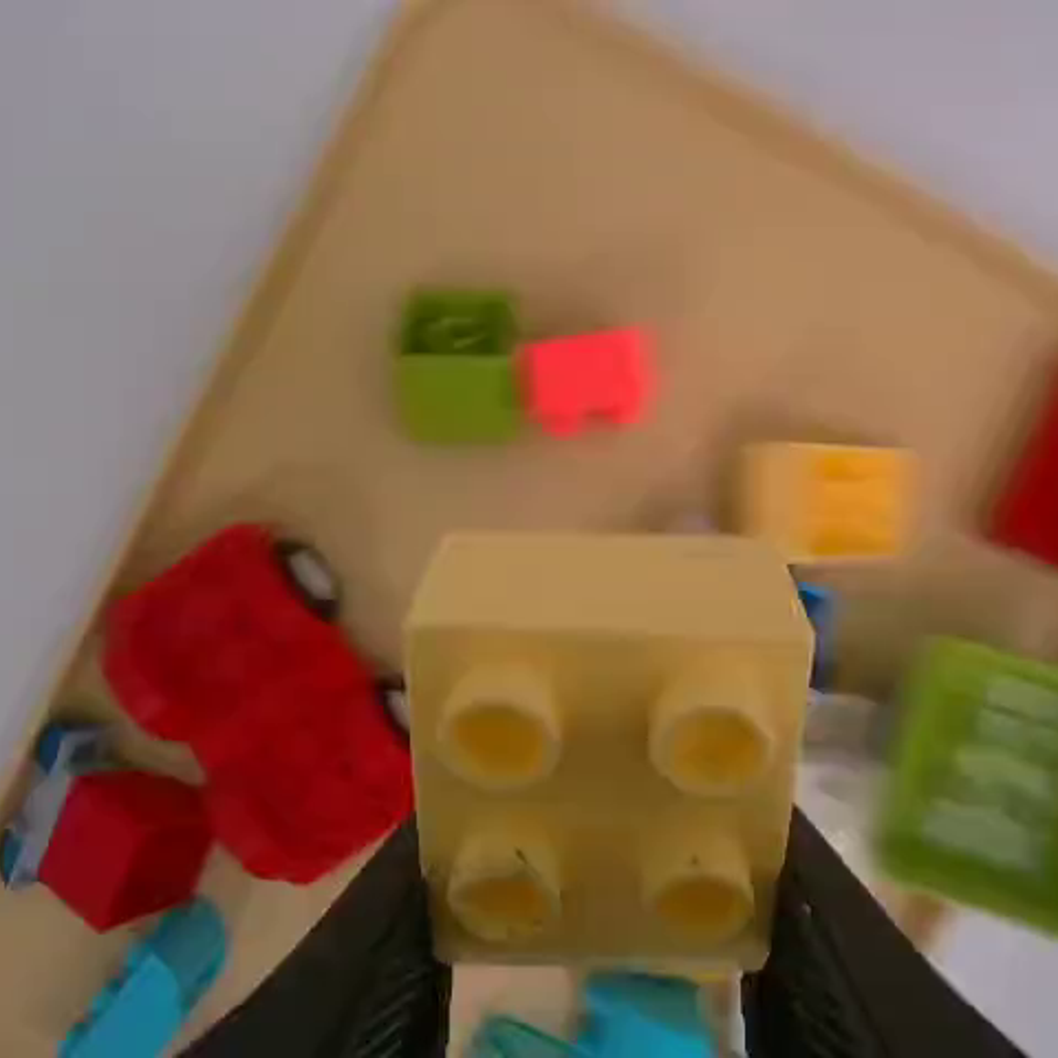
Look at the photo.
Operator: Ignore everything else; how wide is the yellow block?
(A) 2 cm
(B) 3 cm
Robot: (B)
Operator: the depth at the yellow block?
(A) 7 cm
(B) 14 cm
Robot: (A)
